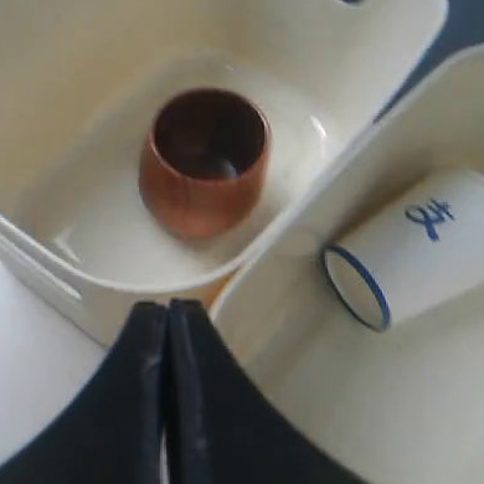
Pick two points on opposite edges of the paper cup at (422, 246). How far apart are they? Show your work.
True size ≈ 5.9 cm
Edge pixels: (399, 199), (449, 299)
Apparent size = √((449 - 399)² + (299 - 199)²) = 112 px
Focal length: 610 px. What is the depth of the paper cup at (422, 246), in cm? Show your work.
Distance from the camera = focal length × true size / apparent size = 610 × 5.9 / 112 = 32.1 cm
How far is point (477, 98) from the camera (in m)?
0.306
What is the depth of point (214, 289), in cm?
22.3
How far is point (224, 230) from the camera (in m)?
0.374
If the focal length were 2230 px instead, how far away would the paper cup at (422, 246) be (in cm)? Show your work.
Distance from the camera = focal length × true size / apparent size = 2230 × 5.9 / 112 = 117.5 cm
